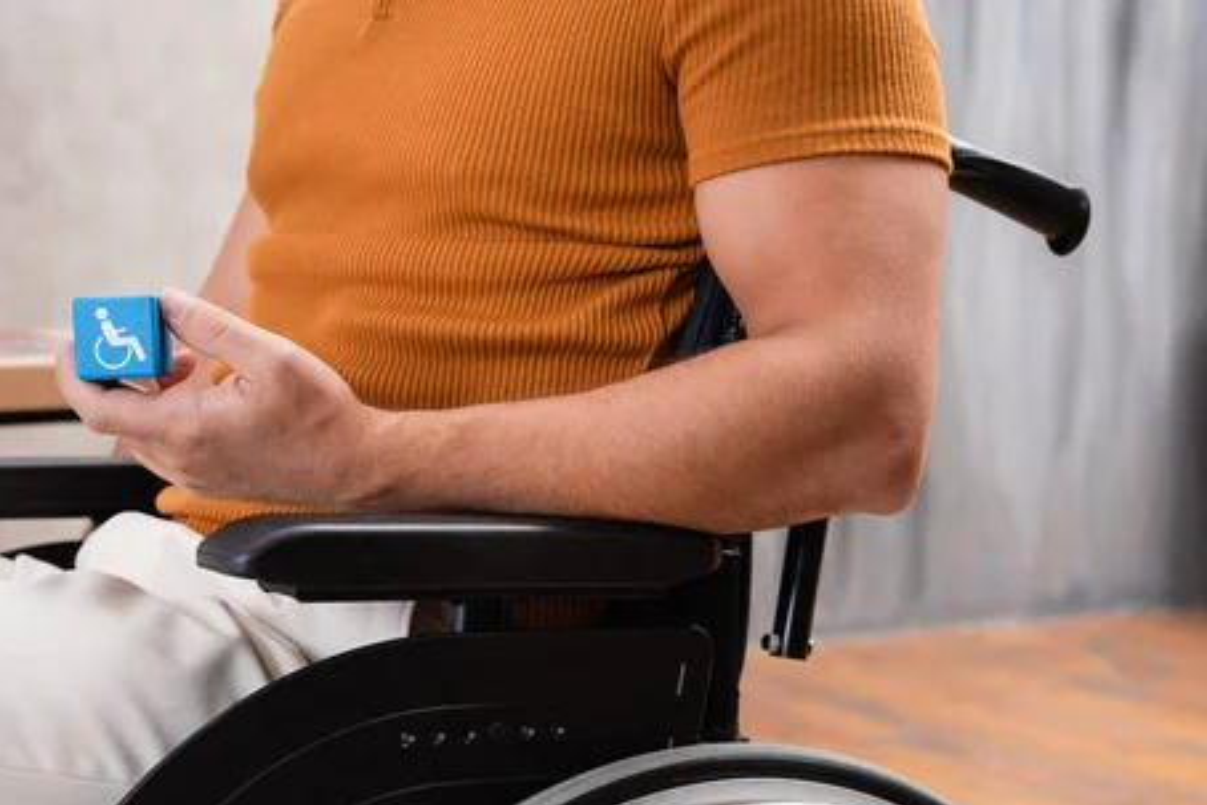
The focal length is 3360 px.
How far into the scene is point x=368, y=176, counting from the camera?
223 cm
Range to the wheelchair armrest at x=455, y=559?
190 cm
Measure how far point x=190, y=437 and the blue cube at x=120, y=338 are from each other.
7 cm
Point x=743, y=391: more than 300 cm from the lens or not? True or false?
false
